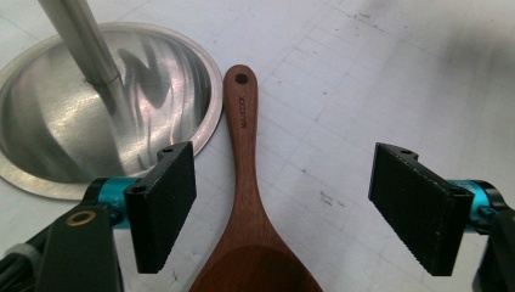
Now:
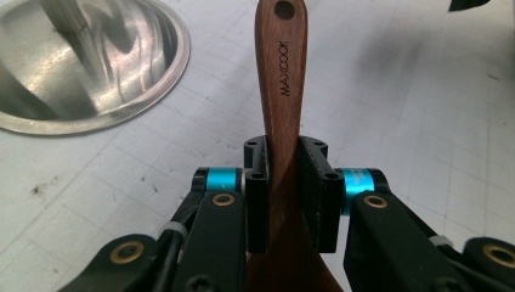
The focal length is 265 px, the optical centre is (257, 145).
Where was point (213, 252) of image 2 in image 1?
on the gripper
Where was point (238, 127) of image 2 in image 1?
[271, 202]
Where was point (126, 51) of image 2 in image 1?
[160, 106]
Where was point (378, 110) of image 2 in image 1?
hidden
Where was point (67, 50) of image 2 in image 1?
[97, 103]
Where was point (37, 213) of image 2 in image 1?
out of view
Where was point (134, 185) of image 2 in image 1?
hidden
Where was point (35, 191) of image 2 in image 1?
hidden
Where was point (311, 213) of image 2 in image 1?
on the gripper
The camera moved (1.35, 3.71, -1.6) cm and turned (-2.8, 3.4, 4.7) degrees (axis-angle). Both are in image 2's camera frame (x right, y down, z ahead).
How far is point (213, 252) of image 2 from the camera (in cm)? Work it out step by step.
Match in image 1: it moves with the camera, so can't triangulate
Estimated depth ≈ 5.0 cm
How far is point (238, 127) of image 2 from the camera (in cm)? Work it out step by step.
Match in image 1: (271, 202)
Lens distortion: small
Without the rotation = (271, 202) rotated by (2.8, -3.4, -4.7) degrees = (259, 188)
Disparity in y = 188 - 127 = 61 px
Pixels from centre = 188 - 145 = 43 px
Depth = (focal length * move down - pixels from centre * move ahead) / disparity = (265 * 3.71 - 43 * (-1.6)) / 61 = (983.15 - (-68.8)) / 61 = 1051.95 / 61 = 17.2 cm
